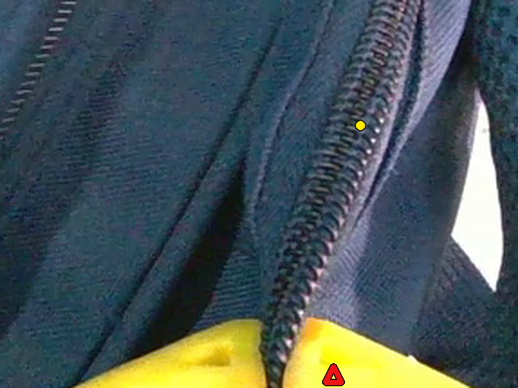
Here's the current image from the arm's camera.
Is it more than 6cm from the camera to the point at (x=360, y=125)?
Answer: yep
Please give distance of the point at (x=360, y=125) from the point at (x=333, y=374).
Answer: 3.1cm
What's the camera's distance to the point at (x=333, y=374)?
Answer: 7.8cm
